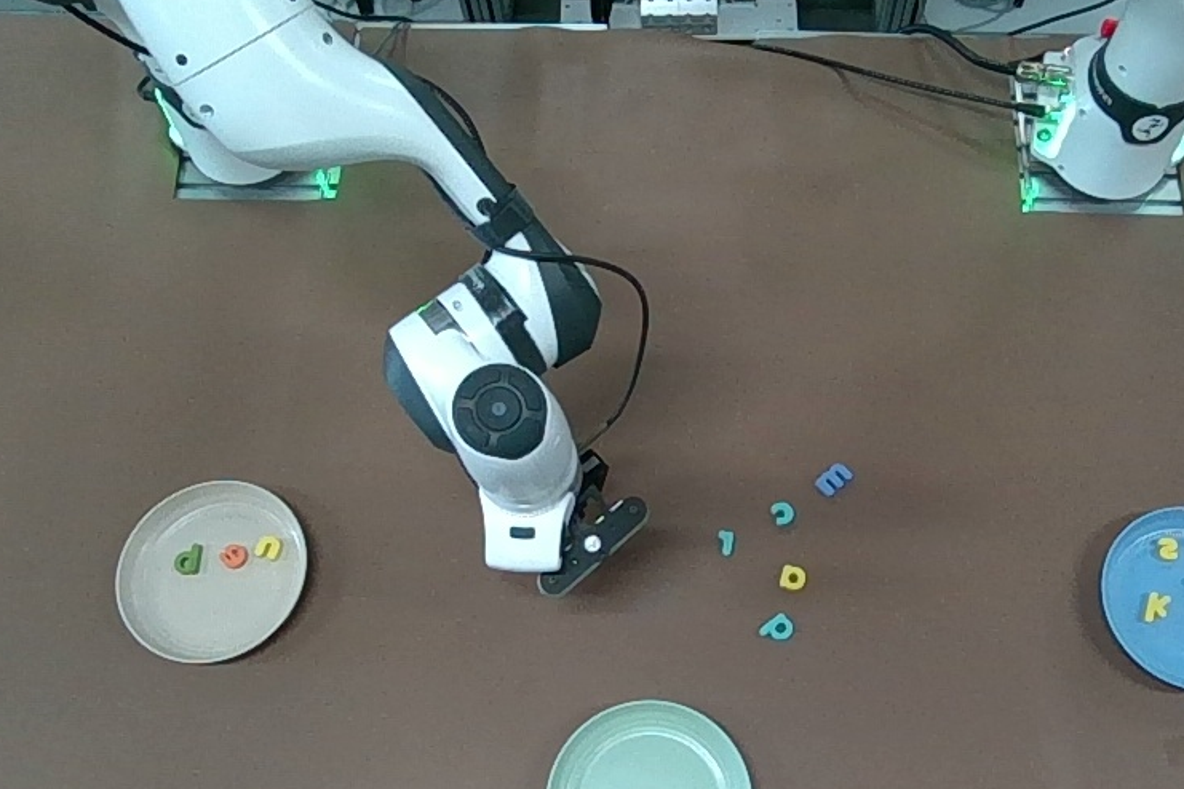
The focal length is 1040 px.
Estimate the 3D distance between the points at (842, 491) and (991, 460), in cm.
17.0
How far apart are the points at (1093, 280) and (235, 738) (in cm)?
107.5
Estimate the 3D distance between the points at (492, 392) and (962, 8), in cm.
195.9
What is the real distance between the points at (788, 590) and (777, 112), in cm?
61.2
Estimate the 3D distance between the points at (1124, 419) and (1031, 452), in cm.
11.5
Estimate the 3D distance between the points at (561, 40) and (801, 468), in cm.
65.2
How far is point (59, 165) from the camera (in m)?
1.279
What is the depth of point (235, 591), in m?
1.095
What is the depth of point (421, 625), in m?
1.088
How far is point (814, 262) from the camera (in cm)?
123.3
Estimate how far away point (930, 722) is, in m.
1.058
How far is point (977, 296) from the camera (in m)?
1.219
